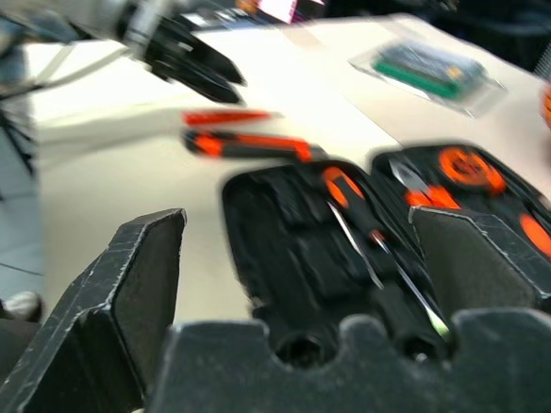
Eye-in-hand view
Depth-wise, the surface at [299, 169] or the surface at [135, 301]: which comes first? surface at [135, 301]
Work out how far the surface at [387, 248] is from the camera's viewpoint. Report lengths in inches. 11.3
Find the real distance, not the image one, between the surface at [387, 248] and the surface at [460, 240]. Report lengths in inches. 8.5
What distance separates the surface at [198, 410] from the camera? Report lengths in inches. 1.6
